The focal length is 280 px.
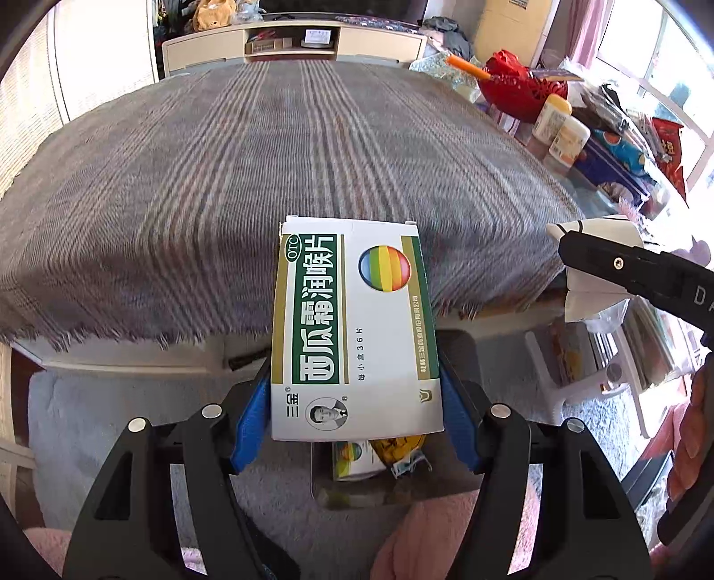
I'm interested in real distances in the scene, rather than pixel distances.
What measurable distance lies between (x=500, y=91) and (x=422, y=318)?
0.521 meters

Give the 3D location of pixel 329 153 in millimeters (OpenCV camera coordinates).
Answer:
(-23, -106, 199)

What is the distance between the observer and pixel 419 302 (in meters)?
0.110

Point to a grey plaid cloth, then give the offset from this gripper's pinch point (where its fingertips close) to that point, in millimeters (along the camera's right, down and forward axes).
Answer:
(268, 170), offset (-64, -119, 48)

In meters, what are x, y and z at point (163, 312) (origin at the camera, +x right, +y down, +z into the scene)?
(-0.162, 0.021, 0.186)

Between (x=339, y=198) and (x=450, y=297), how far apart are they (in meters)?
0.160

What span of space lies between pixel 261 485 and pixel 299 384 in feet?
1.355

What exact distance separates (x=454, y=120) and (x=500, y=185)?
150mm

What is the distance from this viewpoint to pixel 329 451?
1.048 ft

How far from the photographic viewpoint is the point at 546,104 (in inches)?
12.32

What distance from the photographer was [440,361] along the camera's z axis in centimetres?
10.2

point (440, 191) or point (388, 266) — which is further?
point (440, 191)

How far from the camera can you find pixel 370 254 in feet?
0.384

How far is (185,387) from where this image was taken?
398 millimetres

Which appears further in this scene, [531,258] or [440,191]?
[531,258]

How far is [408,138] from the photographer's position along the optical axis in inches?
9.34

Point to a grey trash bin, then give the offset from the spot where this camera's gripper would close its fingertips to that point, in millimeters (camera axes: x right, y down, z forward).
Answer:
(357, 493), offset (0, 235, 155)

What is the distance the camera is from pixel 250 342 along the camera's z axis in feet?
1.418

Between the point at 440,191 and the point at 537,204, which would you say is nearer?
the point at 440,191
